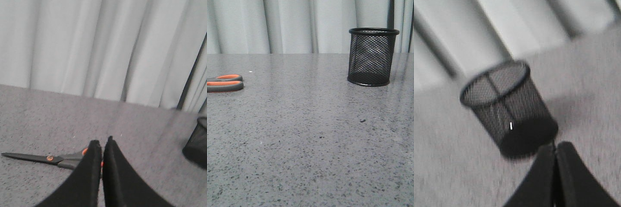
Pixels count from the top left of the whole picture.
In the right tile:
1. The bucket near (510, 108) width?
About 0.07 m.
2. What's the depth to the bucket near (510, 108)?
About 0.34 m.
